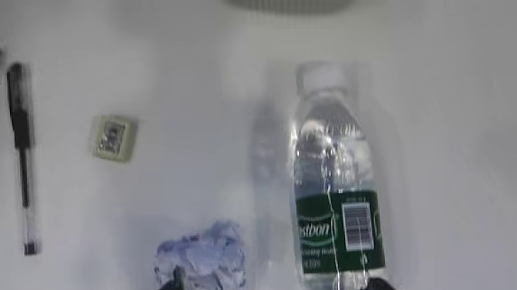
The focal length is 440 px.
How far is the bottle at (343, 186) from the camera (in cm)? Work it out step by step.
True size ~ 5.7 cm
Edge pixels: (294, 192), (373, 183)
Apparent size = sqrt((373 - 294)**2 + (192 - 183)**2) = 80 px
Distance from the camera = focal length * true size / apparent size = 440 * 5.7 / 80 = 31.4 cm
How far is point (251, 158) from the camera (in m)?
0.363
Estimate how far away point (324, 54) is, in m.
0.373
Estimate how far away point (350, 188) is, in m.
0.304
